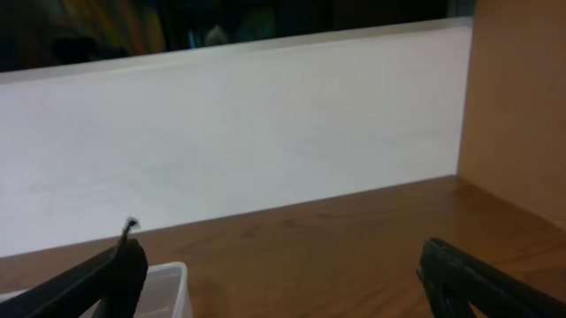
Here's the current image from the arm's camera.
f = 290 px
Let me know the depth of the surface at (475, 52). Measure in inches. 25.2 inches
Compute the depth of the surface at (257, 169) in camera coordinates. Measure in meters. 0.658 meters
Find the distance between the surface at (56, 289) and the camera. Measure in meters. 0.063 meters
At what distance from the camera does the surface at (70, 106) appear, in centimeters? 55.4 centimeters
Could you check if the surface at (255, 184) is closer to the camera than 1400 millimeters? yes
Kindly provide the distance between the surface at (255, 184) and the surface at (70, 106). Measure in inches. 15.9 inches
